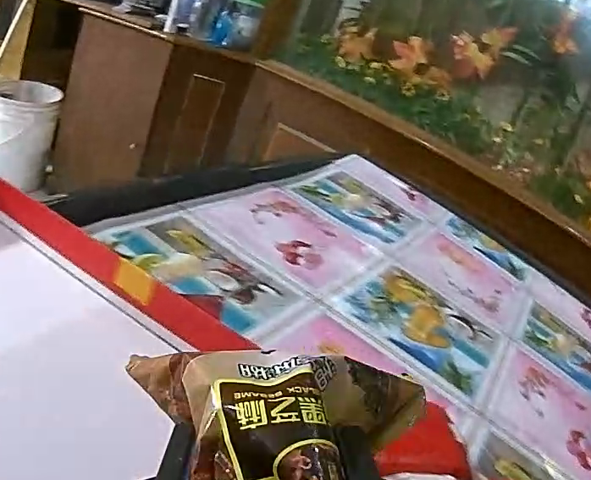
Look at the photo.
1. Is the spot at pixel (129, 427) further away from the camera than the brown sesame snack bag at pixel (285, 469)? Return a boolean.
True
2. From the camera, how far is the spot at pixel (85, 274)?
28.2 cm
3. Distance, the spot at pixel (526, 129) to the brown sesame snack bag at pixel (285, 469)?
142.3 cm
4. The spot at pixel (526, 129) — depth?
131.6 cm
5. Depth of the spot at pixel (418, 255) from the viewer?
54.9 cm
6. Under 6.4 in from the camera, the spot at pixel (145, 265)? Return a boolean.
False
